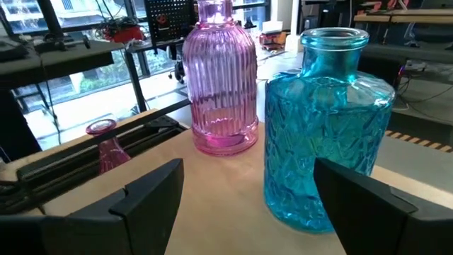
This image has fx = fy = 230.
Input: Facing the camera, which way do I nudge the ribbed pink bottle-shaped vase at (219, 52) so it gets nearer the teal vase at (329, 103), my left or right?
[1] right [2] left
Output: 2
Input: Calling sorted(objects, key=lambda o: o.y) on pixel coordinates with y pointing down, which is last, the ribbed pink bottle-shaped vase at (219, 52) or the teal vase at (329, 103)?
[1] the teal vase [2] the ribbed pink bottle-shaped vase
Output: 1
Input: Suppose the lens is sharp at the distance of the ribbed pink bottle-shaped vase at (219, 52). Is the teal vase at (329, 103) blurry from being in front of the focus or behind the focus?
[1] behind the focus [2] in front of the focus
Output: 2
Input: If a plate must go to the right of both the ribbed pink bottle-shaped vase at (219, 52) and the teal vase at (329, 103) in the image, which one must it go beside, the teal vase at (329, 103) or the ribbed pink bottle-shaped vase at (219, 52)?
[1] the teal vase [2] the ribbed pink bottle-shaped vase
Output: 1
